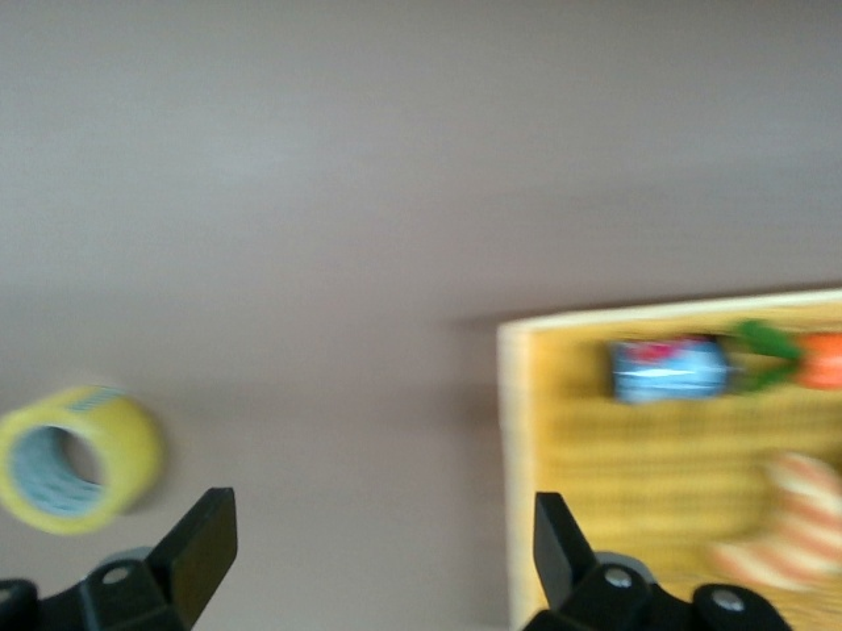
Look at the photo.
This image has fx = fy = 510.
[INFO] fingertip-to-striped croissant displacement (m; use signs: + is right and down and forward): [+0.30, +0.15, +0.21]
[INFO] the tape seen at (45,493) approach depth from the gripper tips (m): 0.24
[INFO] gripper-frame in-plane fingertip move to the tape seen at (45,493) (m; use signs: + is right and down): [-0.30, +0.11]
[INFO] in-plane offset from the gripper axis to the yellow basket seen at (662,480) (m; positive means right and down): [+0.21, +0.10]
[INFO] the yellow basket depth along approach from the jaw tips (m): 0.24
